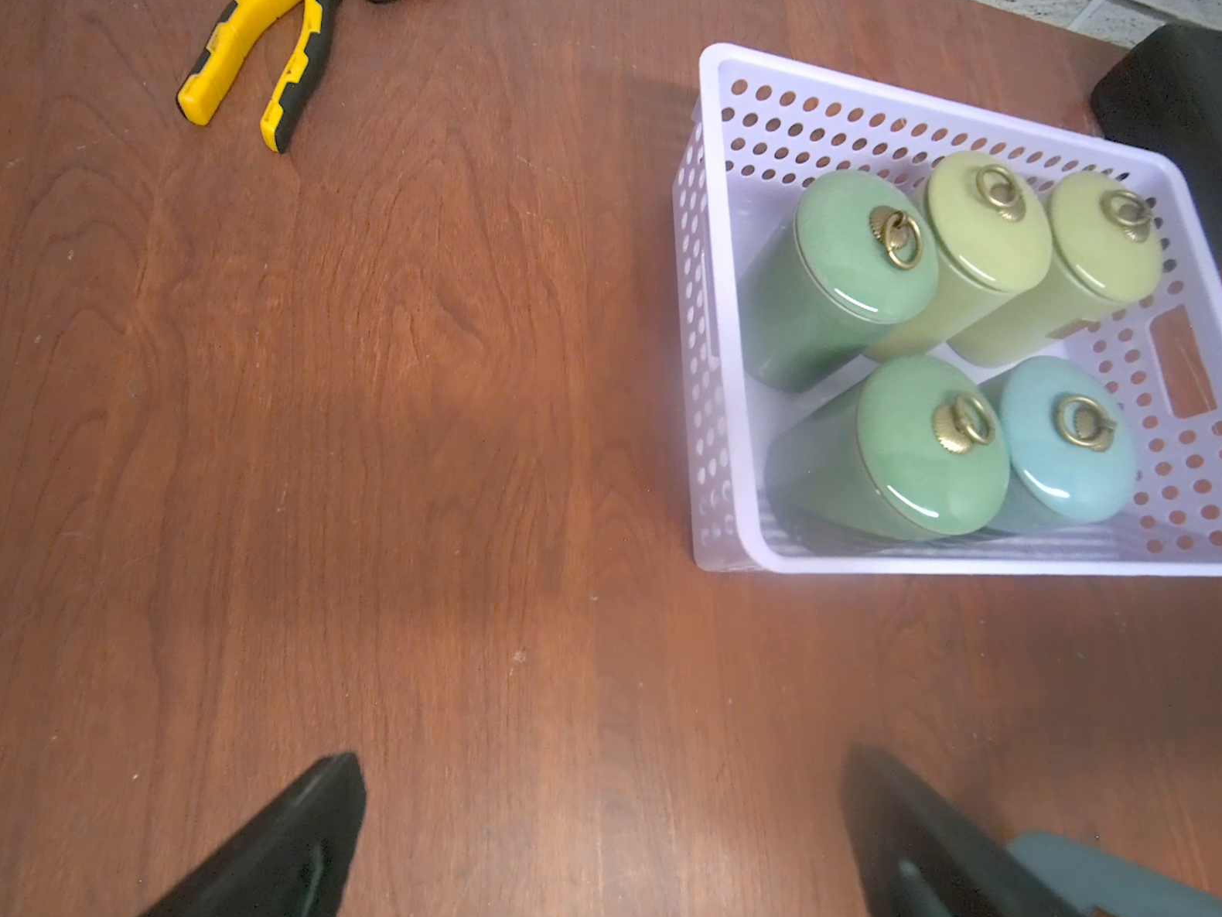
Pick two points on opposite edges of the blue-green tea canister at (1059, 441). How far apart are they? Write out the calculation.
Real size ≈ 7.8 cm
Endpoints: (1057, 358), (1062, 526)
Size in the image = √((1062 − 1057)² + (526 − 358)²) = 168 px
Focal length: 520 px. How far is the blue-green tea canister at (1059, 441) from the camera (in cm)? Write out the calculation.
Distance = focal length × real size ÷ size in the image = 520 × 7.8 ÷ 168 = 24.1 cm
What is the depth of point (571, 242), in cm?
31.5
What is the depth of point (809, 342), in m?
0.278
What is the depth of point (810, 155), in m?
0.336
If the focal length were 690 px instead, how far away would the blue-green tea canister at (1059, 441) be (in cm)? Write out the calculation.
Distance = focal length × real size ÷ size in the image = 690 × 7.8 ÷ 168 = 32.0 cm
